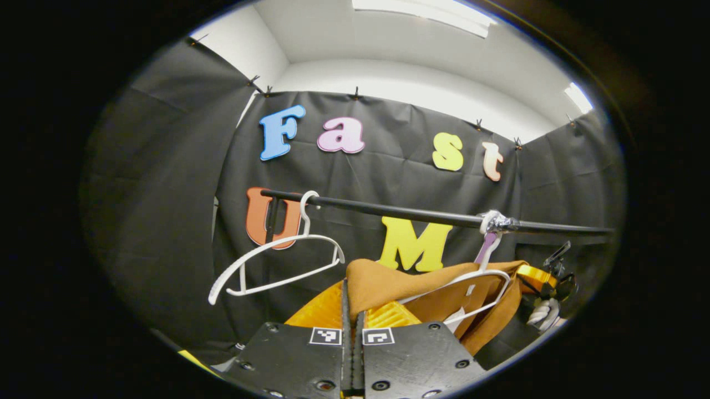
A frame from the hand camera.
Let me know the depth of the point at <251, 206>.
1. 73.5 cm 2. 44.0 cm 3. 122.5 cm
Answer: 1
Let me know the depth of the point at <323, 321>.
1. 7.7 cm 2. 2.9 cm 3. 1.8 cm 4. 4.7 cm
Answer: 1
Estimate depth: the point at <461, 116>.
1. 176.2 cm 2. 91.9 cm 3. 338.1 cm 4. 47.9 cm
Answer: 2
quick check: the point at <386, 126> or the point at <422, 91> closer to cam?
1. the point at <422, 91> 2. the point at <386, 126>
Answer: 2
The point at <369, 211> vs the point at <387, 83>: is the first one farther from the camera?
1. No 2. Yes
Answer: 1
